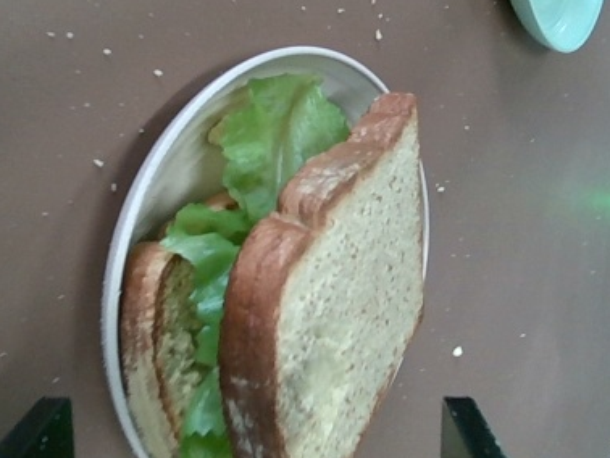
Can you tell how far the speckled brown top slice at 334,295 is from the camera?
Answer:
approx. 20.5 cm
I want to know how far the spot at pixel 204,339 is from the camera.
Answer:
approx. 22.2 cm
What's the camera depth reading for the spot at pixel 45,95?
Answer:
approx. 20.2 cm
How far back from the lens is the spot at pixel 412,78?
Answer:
approx. 36.3 cm
